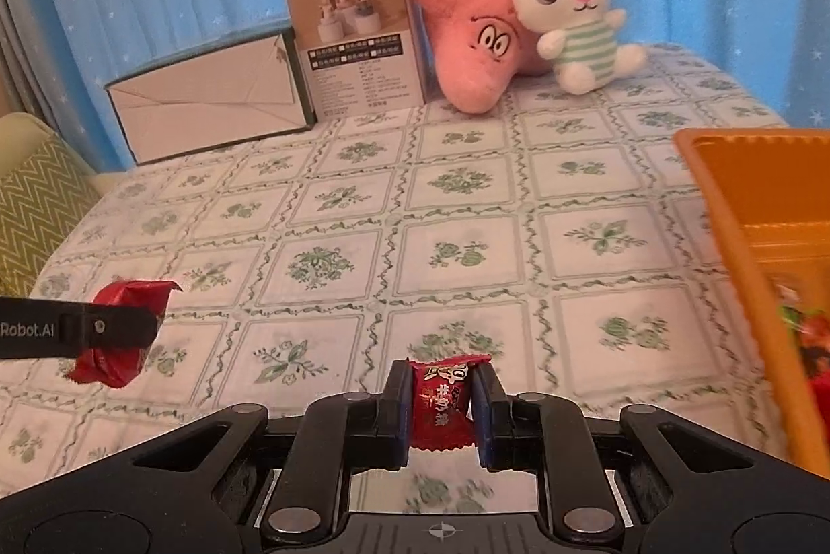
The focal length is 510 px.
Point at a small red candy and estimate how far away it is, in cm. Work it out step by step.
Pixel: (440, 385)
Edge pixels: (449, 358), (450, 449)
Size in the image = sqrt((450 - 449)**2 + (449 - 358)**2) = 91 px
Actual size ~ 2.5 cm
Distance = focal length * actual size / size in the image = 510 * 2.5 / 91 = 14.0 cm
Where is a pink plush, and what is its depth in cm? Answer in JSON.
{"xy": [481, 45], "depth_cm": 52.3}
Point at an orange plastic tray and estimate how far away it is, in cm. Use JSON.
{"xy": [787, 197], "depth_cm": 29.8}
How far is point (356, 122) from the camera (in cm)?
57.1
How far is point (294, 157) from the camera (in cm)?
51.8
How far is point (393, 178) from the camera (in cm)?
43.9
